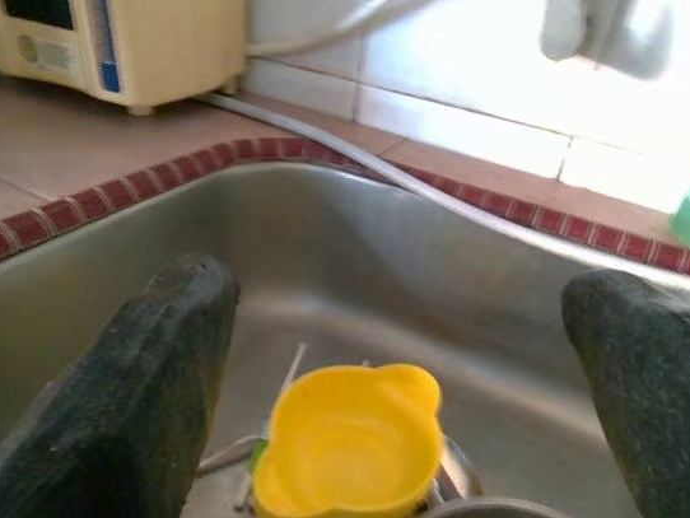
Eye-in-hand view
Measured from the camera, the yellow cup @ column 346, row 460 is 31 cm away.
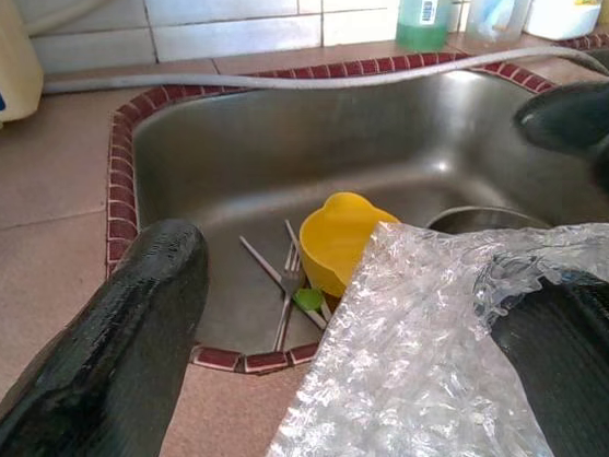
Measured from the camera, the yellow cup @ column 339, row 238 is 43 cm away.
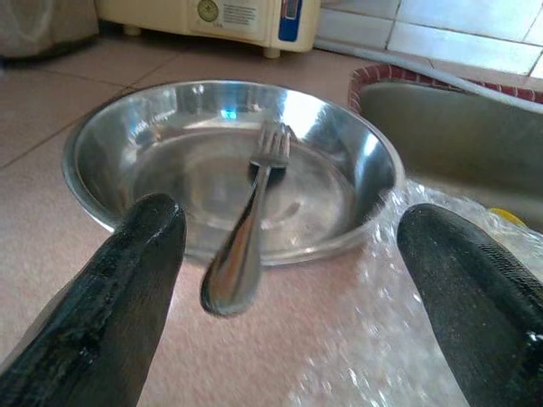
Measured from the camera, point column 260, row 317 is 14 cm away.
